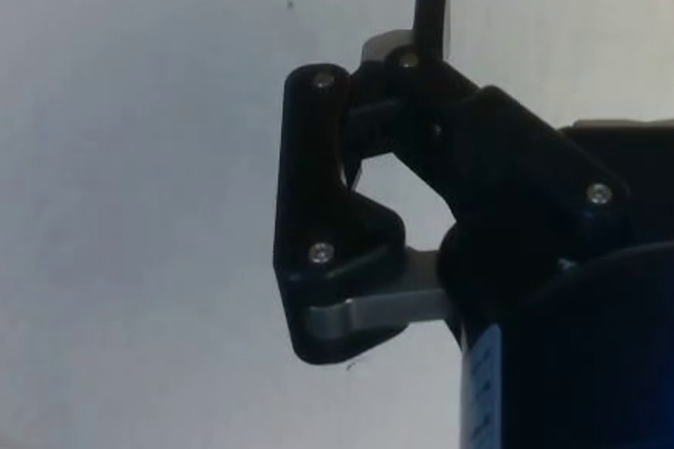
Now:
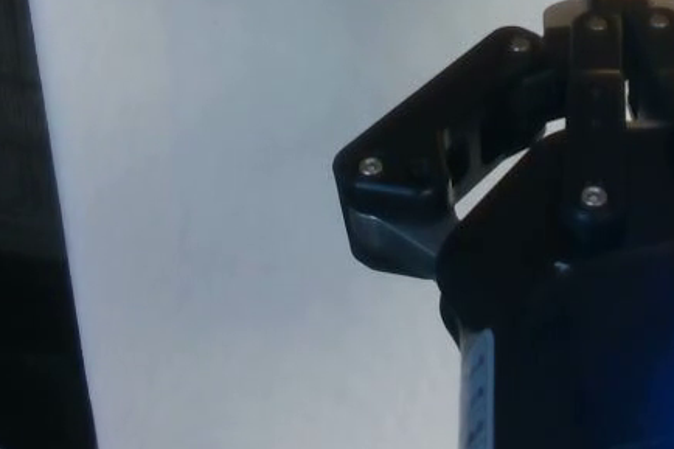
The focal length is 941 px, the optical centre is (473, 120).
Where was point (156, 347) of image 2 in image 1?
[11, 262]
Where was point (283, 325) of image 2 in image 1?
[151, 237]
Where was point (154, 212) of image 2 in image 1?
[4, 114]
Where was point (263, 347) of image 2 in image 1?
[130, 260]
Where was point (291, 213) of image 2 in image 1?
[157, 116]
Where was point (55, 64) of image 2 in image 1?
out of view
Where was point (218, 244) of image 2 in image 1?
[76, 150]
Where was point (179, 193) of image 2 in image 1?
[31, 93]
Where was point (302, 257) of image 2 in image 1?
[170, 163]
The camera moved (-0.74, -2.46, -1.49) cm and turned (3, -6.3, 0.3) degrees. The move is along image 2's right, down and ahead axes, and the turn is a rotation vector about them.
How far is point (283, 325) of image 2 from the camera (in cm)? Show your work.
Match in image 1: (151, 237)
Lens distortion: small
Corrected for the turn = (151, 237) rotated by (-3, 6.3, -0.3) degrees = (262, 284)
Parallax in y = 284 - 325 = -41 px
Pixels from centre = 284 - 120 = 164 px
Depth = (focal length * move down - pixels from centre * move ahead) / parallax = (941 * (-2.46) - 164 * (-1.49)) / (-41) = (-2314.86 - (-244.36)) / (-41) = -2070.5 / (-41) = 50.5 cm
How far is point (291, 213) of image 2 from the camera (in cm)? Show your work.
Match in image 1: (157, 116)
Lens distortion: small
Corrected for the turn = (157, 116) rotated by (-3, 6.3, -0.3) degrees = (268, 166)
Parallax in y = 166 - 213 = -47 px
Pixels from centre = 166 - 120 = 46 px
Depth = (focal length * move down - pixels from centre * move ahead) / parallax = (941 * (-2.46) - 46 * (-1.49)) / (-47) = (-2314.86 - (-68.54)) / (-47) = -2246.32 / (-47) = 47.8 cm
